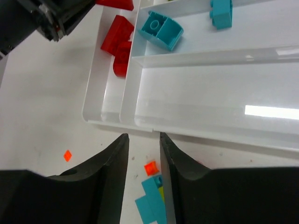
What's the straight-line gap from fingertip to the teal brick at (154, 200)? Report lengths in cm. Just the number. 11.5
